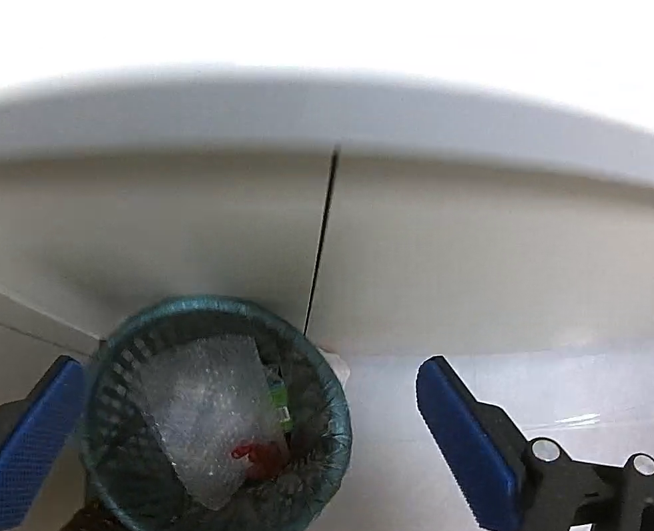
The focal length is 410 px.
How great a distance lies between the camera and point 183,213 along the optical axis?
23.2cm

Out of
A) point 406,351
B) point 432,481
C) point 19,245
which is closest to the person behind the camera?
point 19,245

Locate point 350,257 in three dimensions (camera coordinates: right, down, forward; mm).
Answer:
(17, -5, 293)

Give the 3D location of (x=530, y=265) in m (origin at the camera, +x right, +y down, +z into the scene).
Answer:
(0.161, 0.001, 0.296)

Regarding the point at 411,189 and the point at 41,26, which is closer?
the point at 41,26

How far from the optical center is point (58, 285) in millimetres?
394

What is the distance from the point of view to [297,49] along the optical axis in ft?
0.355

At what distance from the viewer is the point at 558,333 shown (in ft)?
1.895

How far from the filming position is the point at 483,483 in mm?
77

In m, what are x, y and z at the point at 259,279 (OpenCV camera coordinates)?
(-0.057, 0.012, 0.348)

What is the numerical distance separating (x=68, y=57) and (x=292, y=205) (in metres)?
0.142

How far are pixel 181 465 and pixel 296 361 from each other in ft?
0.814

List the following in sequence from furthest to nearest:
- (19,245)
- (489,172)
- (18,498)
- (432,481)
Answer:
(432,481)
(19,245)
(489,172)
(18,498)

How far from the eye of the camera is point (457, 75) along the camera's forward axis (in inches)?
4.35

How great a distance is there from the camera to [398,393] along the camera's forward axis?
882mm

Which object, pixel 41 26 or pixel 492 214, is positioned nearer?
pixel 41 26

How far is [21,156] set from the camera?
0.433 ft

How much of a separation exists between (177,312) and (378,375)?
592mm

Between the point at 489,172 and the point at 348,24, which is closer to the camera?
the point at 348,24

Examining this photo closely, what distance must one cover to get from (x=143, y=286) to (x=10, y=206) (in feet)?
0.580

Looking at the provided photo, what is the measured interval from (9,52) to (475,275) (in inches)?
13.16

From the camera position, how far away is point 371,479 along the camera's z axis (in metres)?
0.822

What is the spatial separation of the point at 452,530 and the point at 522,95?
3.253ft
